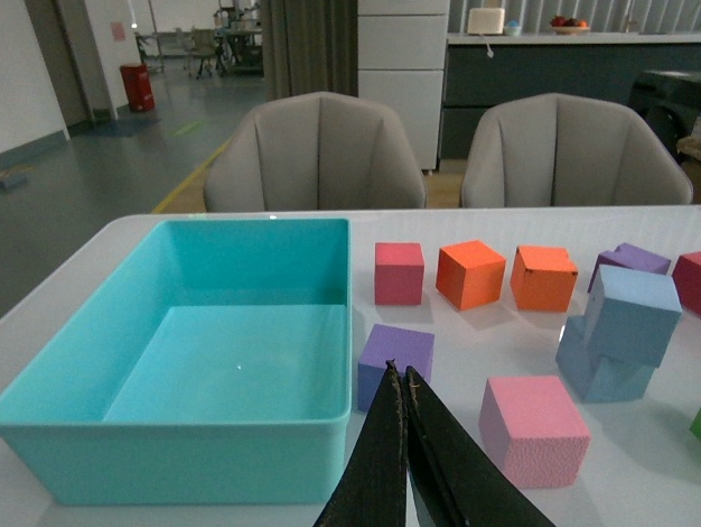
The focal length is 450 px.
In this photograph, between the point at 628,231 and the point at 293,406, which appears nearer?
the point at 293,406

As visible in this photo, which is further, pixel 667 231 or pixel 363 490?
pixel 667 231

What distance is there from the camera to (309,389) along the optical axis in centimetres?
43.9

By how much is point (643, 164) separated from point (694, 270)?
49.0cm

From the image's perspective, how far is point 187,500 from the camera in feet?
1.078

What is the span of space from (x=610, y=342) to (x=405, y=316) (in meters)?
0.226

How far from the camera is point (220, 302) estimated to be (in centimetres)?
56.7

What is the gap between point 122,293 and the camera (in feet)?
1.476

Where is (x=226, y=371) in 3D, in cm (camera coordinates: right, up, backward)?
(-12.9, -11.2, -46.2)

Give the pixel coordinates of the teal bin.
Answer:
(175,422)

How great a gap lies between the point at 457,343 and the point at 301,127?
701mm

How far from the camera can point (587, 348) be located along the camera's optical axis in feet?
1.304

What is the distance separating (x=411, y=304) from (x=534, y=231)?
0.324 metres

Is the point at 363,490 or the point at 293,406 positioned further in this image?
the point at 293,406

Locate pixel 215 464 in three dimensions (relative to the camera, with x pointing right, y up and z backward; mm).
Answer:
(-92, -137, -300)

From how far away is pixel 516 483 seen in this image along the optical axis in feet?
1.117

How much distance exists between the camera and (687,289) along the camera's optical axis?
1.805 ft

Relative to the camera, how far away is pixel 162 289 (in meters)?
0.535
